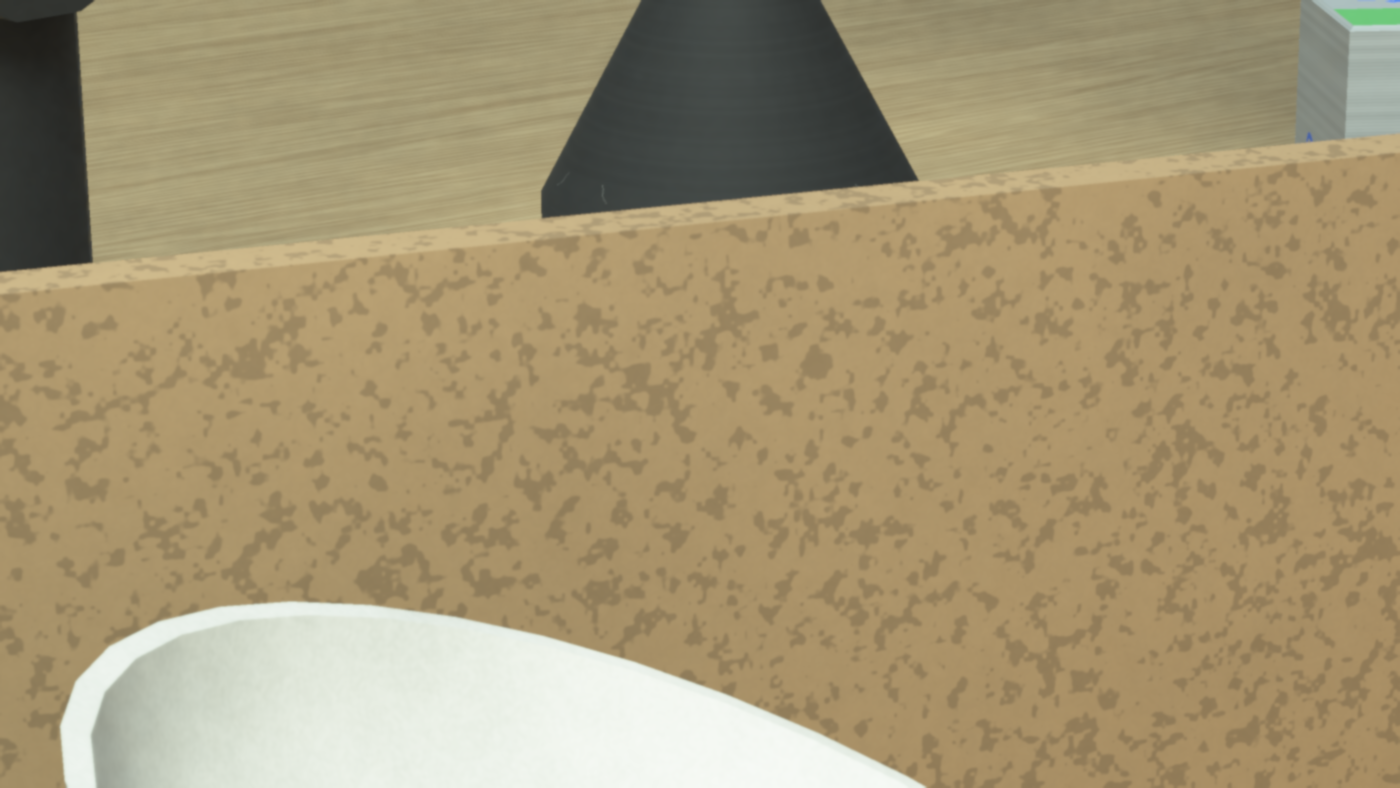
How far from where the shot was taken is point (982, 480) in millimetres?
473

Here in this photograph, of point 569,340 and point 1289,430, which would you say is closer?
point 569,340

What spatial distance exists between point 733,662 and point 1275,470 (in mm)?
85

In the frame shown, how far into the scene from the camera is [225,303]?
1.402ft

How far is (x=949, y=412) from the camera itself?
0.468 metres

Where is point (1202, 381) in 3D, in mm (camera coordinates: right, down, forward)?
(71, -2, 481)

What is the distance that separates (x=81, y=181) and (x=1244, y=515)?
26.6 centimetres

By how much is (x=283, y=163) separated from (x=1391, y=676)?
0.784 m

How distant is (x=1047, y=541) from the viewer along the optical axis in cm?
47.9

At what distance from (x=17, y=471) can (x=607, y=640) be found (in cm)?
8.4

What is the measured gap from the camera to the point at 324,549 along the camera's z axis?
0.441 m

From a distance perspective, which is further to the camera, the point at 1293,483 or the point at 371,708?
the point at 1293,483

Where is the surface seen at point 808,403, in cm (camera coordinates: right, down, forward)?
(1.5, 0.1, 46.0)

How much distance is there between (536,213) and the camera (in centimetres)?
116.1

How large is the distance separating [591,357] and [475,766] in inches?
2.74

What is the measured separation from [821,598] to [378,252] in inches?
3.20

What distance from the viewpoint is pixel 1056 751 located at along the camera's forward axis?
0.489m

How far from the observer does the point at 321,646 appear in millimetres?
386

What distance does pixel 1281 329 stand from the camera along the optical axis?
19.03 inches

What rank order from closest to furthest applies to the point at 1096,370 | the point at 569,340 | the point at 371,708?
the point at 371,708
the point at 569,340
the point at 1096,370

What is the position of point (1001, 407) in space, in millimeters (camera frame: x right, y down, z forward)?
(42, 2, 471)

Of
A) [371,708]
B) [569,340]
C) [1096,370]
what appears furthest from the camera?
[1096,370]
